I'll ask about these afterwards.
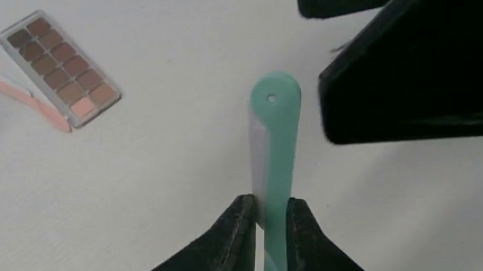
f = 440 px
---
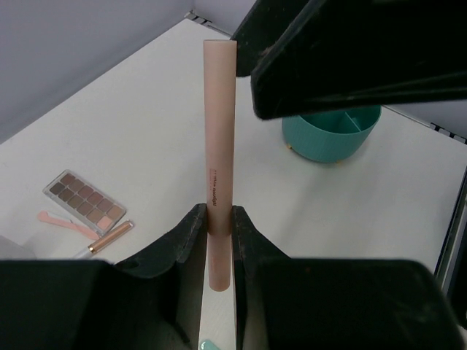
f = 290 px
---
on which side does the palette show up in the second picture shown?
Left
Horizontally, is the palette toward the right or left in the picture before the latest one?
Left
